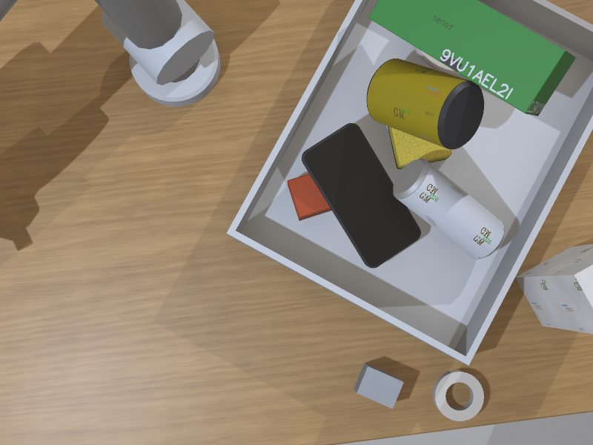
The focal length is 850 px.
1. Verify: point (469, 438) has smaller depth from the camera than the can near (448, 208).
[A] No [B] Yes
A
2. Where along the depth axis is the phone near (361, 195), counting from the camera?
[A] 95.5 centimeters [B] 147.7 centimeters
A
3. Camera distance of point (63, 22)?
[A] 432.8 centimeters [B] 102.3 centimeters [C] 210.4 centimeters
B
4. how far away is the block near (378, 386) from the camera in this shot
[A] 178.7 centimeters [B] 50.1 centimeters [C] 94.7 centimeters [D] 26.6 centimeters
C
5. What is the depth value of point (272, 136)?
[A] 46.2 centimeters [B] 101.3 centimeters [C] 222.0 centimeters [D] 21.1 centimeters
B
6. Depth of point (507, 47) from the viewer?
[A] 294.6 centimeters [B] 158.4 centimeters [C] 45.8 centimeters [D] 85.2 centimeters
D
